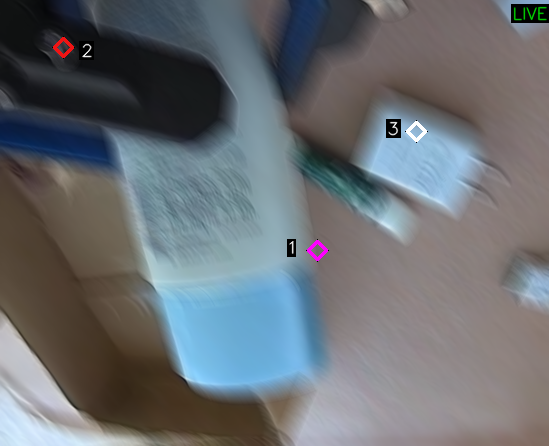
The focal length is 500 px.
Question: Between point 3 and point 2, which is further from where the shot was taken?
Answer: point 3

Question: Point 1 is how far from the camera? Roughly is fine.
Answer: around 11 inches

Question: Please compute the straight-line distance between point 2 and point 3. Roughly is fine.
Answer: around 6 inches

